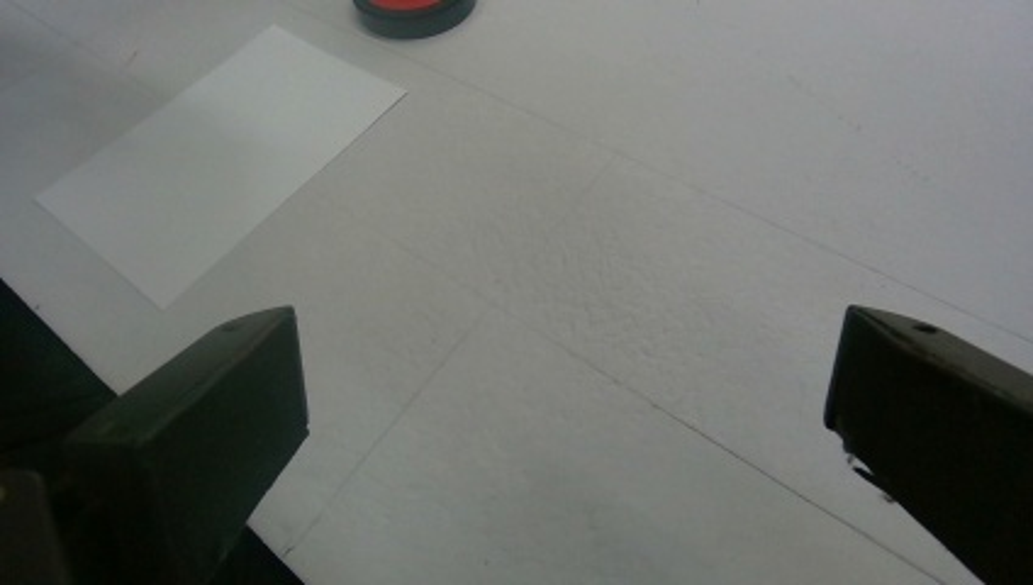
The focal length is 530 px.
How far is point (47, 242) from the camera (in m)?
0.232
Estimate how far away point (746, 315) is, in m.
0.192
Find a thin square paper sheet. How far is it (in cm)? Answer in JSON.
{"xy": [181, 188], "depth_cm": 24.2}
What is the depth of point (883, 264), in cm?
19.8
